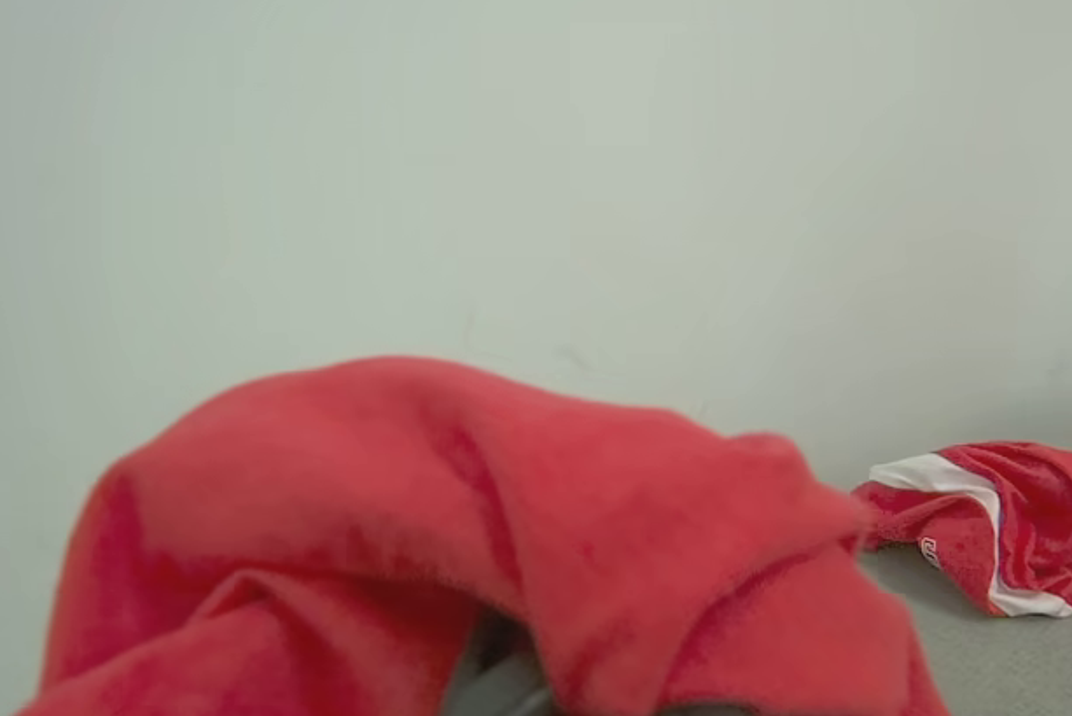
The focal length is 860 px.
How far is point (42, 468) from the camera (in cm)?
57.7
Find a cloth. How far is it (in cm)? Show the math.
Position in the image: (1016, 512)
Edge pixels: (1005, 443), (1005, 615)
Size in pixels = 615 - 443 = 172 px
Physical size ≈ 12.1 cm
Depth = focal length · physical size / size in pixels = 860 · 12.1 / 172 = 60.5 cm
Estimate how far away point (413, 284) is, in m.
0.67
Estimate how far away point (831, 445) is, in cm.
102.2
